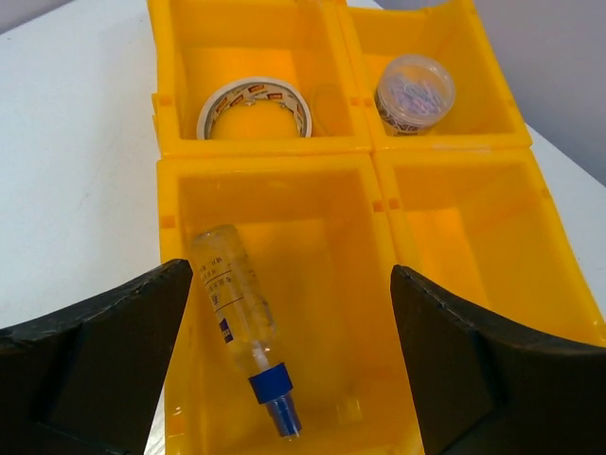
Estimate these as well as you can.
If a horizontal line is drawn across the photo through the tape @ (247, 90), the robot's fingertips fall below it.
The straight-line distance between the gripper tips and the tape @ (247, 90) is 7.7 inches.
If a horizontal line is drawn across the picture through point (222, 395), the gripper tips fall above it.
